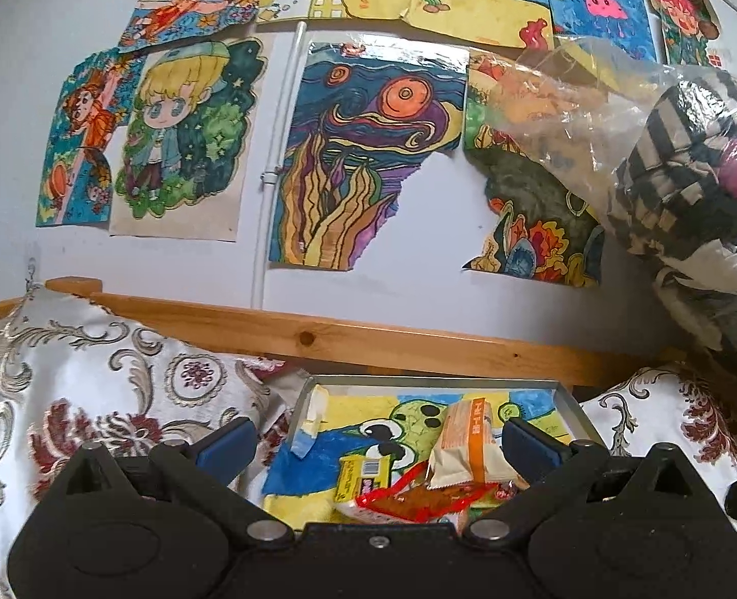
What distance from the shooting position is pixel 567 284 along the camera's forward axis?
0.551m

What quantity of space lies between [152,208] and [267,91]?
0.267m

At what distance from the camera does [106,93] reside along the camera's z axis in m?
0.532

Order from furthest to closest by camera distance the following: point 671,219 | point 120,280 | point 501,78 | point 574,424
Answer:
point 120,280
point 501,78
point 574,424
point 671,219

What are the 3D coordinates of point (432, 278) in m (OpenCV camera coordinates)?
(0.094, -0.031, 0.558)

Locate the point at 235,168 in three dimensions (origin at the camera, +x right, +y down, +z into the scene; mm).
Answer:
(-206, -207, 544)

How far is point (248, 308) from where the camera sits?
512mm

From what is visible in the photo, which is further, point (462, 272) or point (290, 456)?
point (462, 272)

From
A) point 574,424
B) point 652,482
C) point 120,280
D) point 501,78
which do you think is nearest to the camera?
point 652,482

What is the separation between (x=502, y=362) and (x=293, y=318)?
290mm

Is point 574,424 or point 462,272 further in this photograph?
point 462,272

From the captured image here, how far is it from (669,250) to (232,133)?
61.8 cm

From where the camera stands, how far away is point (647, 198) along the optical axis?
31.2cm

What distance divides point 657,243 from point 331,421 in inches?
17.41

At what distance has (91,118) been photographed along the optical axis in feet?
1.765

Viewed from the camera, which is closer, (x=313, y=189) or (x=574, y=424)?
(x=574, y=424)

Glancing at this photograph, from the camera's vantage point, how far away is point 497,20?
494 mm

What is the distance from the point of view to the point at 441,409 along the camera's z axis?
0.477 metres

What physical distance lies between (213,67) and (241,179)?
227mm

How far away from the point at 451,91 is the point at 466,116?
50 millimetres

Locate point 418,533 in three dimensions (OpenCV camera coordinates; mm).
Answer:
(9, 41, 57)

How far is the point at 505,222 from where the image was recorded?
0.546m

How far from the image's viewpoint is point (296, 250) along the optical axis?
55.6cm
